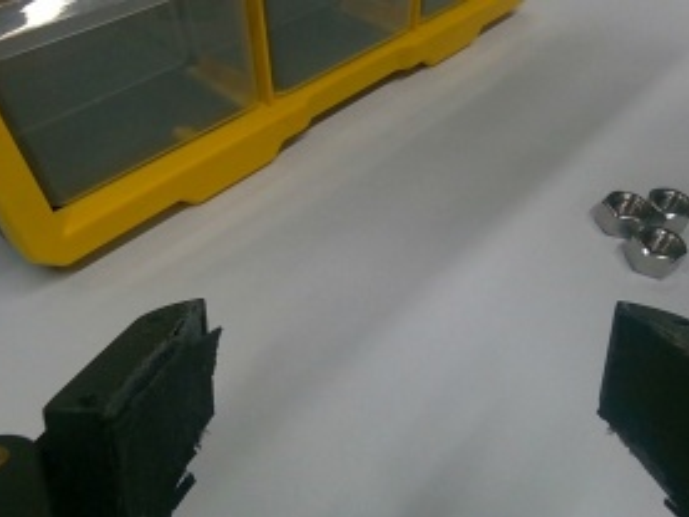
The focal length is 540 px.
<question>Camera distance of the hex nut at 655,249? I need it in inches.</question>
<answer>9.5</answer>
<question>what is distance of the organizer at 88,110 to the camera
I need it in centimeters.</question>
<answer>21.2</answer>
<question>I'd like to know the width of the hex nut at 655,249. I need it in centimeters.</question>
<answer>2.4</answer>
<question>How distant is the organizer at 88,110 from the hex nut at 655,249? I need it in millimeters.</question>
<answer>247</answer>
